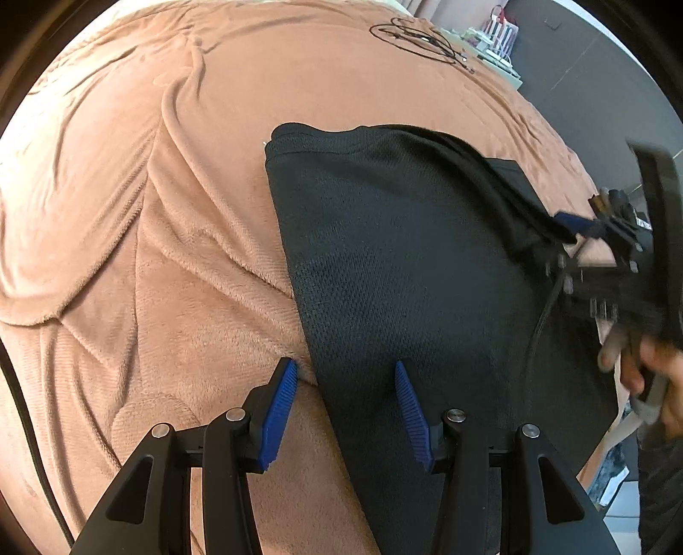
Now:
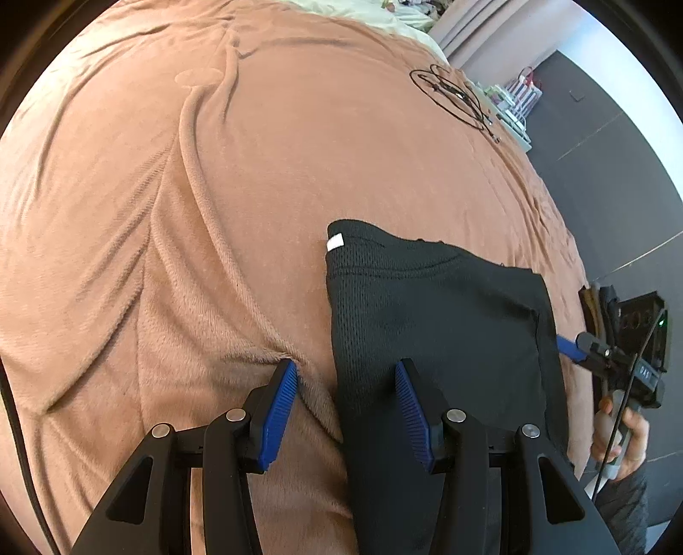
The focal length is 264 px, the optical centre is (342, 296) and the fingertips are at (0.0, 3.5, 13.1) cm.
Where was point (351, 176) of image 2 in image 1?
[316, 111]
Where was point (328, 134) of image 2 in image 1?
[289, 85]
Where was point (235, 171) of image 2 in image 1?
[209, 123]
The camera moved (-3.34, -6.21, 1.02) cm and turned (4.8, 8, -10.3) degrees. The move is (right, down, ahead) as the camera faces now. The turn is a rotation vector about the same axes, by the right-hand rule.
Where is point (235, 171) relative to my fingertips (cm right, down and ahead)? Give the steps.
In image 1: (209, 123)
Lens distortion: too large to triangulate
Depth by eye ≈ 13.9 cm
Right of the camera ≈ -6.6 cm
Down from the camera ≈ -7.7 cm
From the fingertips = (right, down, depth) - fingertips = (-6.6, -7.7, 13.9) - (0.0, 3.5, 13.1) = (-6.6, -11.2, 0.8) cm
If I closed now, would that point be between the fingertips? no
